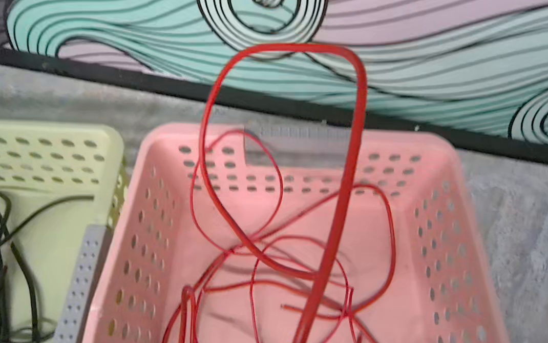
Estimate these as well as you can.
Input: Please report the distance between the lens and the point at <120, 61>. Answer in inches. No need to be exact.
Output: Approximately 15 inches.
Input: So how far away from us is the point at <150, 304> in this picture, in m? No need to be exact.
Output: Approximately 0.24 meters.
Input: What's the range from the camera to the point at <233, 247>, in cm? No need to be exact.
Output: Approximately 28 centimeters.
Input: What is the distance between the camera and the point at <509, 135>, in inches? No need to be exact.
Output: Approximately 14 inches.
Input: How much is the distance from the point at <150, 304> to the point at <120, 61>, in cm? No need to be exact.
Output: Approximately 27 centimeters.
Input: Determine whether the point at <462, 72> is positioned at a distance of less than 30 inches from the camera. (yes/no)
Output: Yes.
